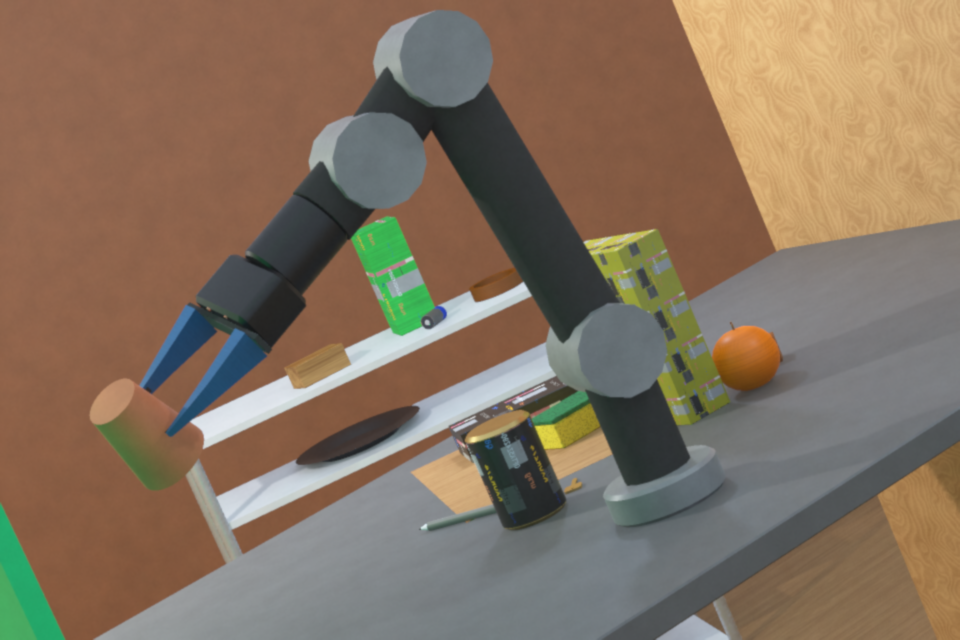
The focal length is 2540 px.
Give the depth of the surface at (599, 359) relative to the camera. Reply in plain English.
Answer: The depth is 246 centimeters.
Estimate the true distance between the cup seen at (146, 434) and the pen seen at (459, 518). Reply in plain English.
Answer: ~56 centimeters
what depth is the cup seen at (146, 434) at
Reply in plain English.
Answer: The depth is 235 centimeters.
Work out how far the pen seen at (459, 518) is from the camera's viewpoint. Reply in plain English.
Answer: Depth: 282 centimeters.
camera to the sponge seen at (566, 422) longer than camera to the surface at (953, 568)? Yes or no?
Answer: no
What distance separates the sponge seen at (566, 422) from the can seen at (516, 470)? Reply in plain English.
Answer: I'd say 31 centimeters.
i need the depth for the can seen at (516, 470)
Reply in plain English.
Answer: The can seen at (516, 470) sits about 266 centimeters away.
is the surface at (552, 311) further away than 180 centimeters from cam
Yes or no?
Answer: yes
